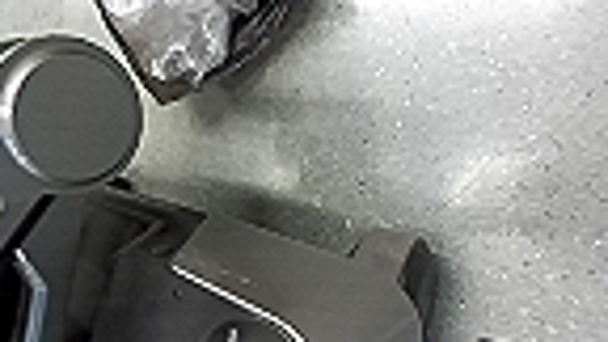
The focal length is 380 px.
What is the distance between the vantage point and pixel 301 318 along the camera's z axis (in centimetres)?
24.4

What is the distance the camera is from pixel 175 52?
51.5 cm

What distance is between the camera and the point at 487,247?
415 mm

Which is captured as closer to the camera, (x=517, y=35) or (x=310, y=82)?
(x=517, y=35)

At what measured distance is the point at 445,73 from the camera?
0.441m

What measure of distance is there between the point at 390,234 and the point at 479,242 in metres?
0.107

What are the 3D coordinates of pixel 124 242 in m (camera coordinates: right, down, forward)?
(-0.186, 0.075, 0.394)

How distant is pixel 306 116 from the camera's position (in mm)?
536

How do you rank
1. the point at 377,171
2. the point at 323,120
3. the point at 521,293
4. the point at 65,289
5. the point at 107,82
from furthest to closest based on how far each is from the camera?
the point at 323,120 > the point at 377,171 > the point at 521,293 > the point at 65,289 > the point at 107,82

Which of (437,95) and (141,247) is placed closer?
(141,247)

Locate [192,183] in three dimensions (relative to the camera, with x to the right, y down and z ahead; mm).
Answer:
(-192, 22, 654)

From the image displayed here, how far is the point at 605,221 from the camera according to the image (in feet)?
1.184

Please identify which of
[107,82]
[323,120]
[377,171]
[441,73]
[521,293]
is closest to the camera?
[107,82]

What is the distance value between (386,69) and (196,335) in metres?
0.368

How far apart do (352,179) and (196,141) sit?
11.60 inches

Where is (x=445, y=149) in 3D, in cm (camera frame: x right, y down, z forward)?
(16.3, -2.4, 44.0)

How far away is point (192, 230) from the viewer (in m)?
0.372

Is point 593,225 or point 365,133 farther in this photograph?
point 365,133

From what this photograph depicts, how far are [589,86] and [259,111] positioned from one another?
0.402 meters

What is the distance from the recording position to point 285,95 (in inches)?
21.87

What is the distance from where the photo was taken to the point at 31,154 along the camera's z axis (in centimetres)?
26.4

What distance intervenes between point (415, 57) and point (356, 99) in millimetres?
88

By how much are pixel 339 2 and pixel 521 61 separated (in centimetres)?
24.0
